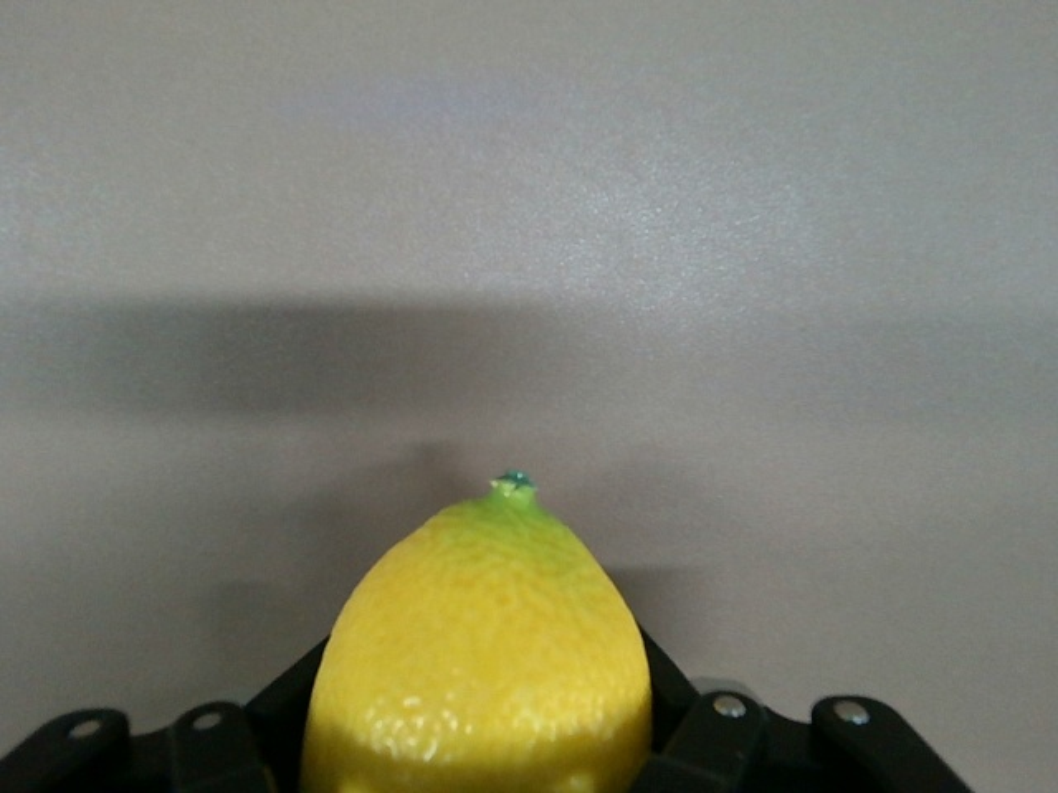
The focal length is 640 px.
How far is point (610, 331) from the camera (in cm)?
16.0
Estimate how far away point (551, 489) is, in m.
0.17
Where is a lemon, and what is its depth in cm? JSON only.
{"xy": [483, 668], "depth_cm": 9.6}
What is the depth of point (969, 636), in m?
0.18
